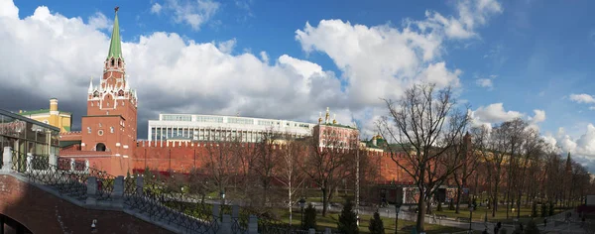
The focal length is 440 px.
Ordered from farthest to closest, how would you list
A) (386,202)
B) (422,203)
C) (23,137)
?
1. (386,202)
2. (422,203)
3. (23,137)

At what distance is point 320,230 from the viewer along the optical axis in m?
27.1

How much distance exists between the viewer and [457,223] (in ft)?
110

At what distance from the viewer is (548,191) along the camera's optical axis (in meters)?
60.8

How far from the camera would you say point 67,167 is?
1889 centimetres

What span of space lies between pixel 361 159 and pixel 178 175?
19.3m

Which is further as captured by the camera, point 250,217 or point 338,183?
point 338,183

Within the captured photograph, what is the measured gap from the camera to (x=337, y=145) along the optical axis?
41.7 meters

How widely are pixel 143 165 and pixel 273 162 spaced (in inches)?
1264

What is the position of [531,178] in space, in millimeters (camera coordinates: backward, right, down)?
(-52812, 27811, 7381)

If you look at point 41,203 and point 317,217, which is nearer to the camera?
point 41,203

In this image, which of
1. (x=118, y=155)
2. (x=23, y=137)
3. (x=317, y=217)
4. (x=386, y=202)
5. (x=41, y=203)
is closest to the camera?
(x=41, y=203)

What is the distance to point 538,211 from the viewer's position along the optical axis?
51.0 meters

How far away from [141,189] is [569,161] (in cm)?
8304

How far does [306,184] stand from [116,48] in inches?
1541

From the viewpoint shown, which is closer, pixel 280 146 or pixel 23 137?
pixel 23 137

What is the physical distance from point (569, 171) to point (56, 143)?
7412 centimetres

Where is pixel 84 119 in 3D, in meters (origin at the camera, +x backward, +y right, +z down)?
(-61.56, -29.53, 0.34)

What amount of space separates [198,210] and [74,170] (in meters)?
5.38

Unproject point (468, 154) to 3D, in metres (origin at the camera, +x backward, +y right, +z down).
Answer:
(-45.72, 17.63, 3.83)

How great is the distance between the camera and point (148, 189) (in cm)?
1484

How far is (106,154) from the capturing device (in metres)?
58.2

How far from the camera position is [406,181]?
68.9m
